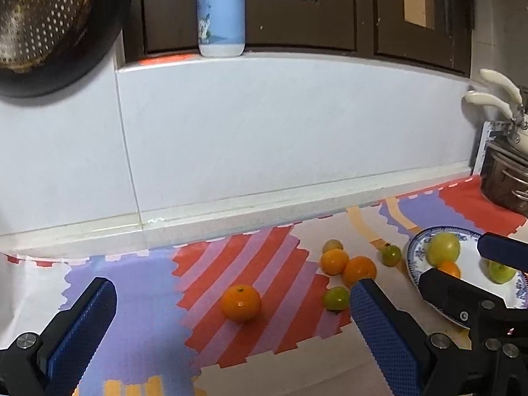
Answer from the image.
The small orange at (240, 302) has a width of 41 millimeters.
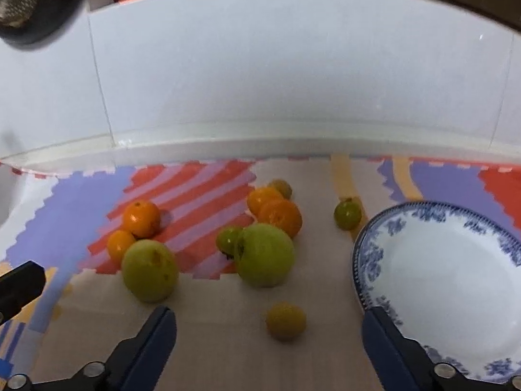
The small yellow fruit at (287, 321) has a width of 28 millimeters.
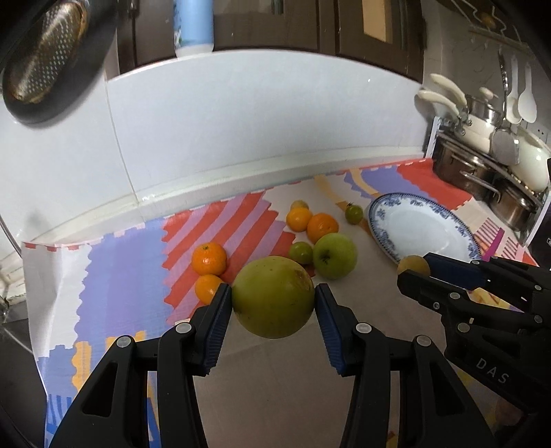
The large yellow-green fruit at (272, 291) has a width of 42 millimeters.
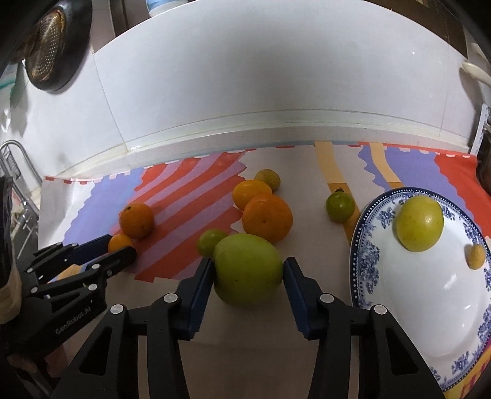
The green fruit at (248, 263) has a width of 39 millimeters.
